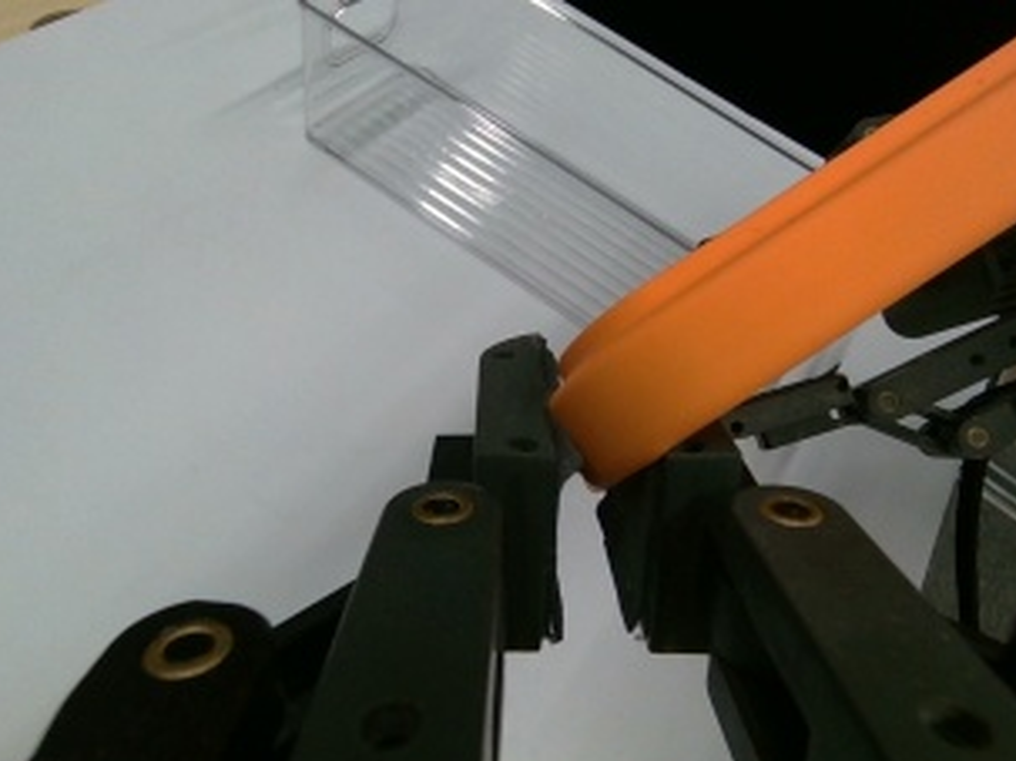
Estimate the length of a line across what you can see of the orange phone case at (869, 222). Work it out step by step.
Actual size ~ 1.7 cm
Edges: (830, 162), (911, 286)
Size in the image = sqrt((911 - 830)**2 + (286 - 162)**2) = 148 px
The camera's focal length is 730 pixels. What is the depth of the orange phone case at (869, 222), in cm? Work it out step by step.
Depth = focal length * actual size / size in the image = 730 * 1.7 / 148 = 8.4 cm
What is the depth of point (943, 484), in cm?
35.1
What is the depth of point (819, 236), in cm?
8.4
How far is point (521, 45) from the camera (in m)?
0.445
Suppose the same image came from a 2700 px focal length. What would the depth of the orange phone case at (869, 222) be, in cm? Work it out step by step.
Depth = focal length * actual size / size in the image = 2700 * 1.7 / 148 = 31.0 cm
